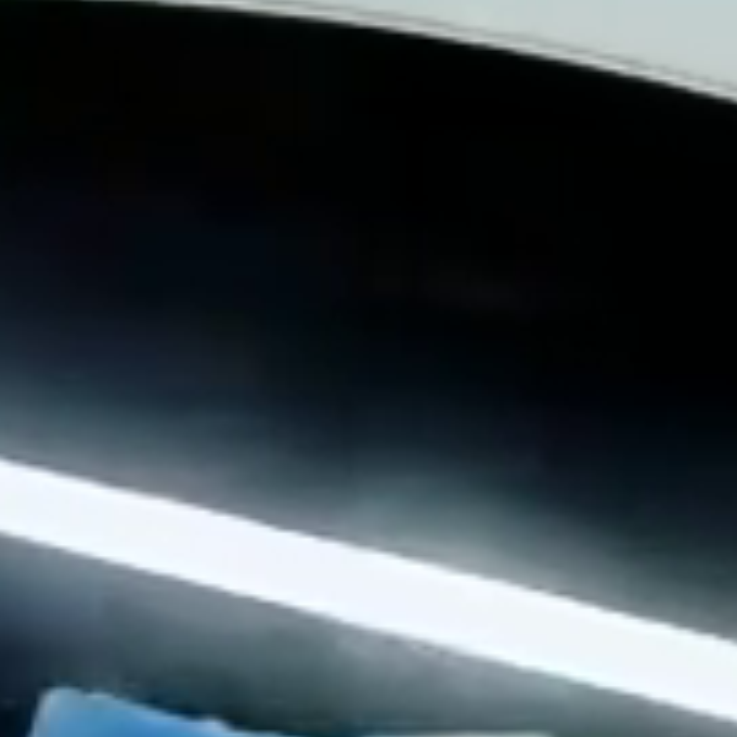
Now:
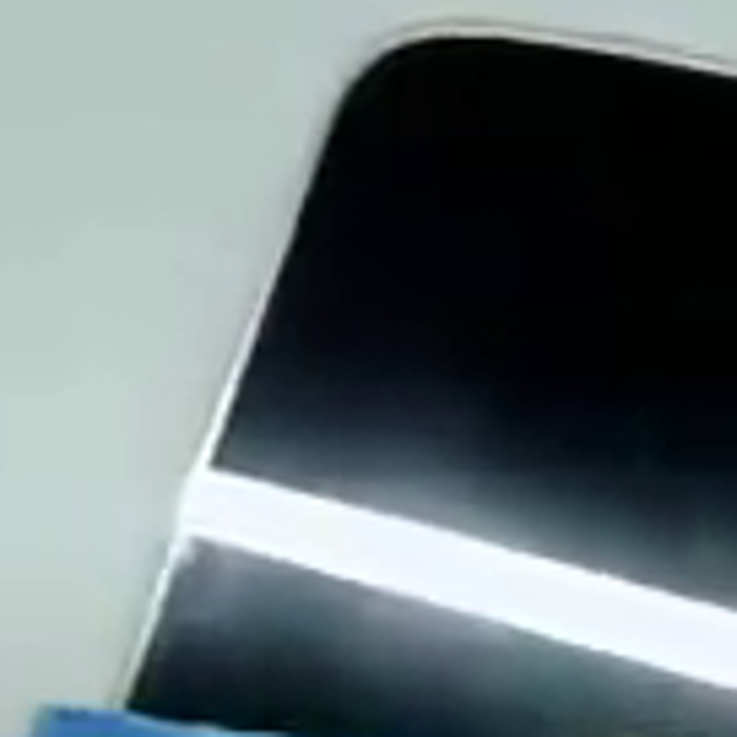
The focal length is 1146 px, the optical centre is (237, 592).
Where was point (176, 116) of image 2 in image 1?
out of view
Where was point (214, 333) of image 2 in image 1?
out of view
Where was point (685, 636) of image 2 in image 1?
out of view
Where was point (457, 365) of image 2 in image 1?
out of view
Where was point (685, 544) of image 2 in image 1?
out of view
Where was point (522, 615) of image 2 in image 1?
out of view
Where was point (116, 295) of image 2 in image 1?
out of view
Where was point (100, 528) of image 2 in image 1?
out of view
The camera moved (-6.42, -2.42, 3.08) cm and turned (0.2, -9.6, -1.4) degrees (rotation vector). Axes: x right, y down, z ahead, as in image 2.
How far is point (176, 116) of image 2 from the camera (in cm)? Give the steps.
In image 1: out of view, so can't triangulate
Depth by eye ≈ 17.3 cm
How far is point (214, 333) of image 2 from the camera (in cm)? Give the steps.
In image 1: out of view, so can't triangulate
Depth by eye ≈ 16.1 cm
